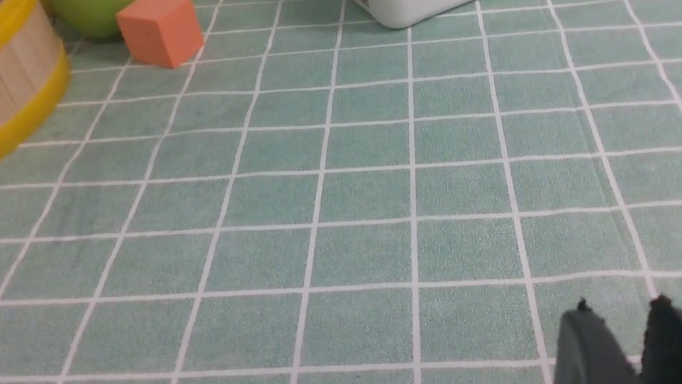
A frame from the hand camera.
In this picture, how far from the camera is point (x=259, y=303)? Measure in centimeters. 29.5 cm
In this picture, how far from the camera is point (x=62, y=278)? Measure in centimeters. 32.2 cm
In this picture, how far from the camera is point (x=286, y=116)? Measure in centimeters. 40.0 cm
